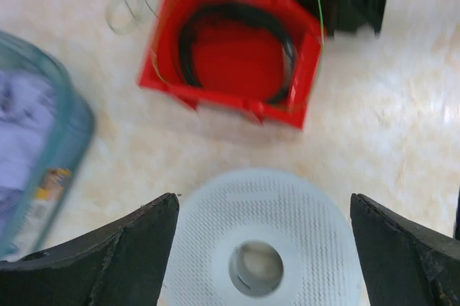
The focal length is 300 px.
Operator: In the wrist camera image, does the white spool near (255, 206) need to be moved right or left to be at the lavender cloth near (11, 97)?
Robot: left
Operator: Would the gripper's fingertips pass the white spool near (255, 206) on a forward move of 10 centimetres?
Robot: Yes
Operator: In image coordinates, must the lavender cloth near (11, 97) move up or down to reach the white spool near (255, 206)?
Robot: down
